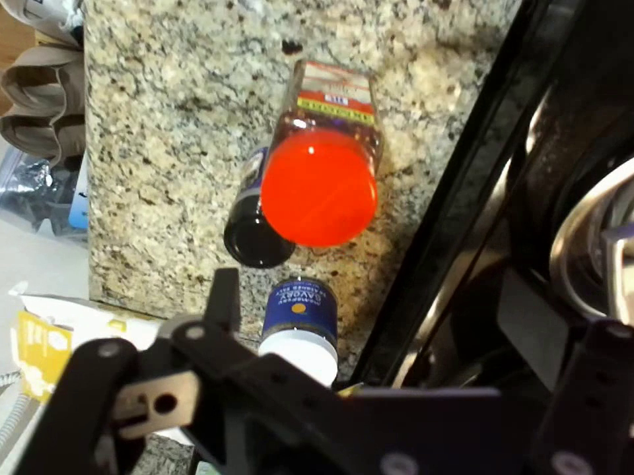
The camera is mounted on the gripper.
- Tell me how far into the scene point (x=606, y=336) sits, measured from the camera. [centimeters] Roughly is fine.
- I'd say 12 cm.
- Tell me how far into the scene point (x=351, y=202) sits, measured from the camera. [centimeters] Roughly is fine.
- I'd say 23 cm.
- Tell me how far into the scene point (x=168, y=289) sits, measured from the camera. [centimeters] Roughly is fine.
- I'd say 46 cm.
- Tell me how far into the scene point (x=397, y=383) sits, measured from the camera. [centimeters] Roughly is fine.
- I'd say 45 cm.
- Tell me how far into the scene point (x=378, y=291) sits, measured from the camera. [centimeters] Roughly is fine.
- I'd say 45 cm.
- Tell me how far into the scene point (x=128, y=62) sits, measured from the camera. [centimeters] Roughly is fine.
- I'd say 34 cm.
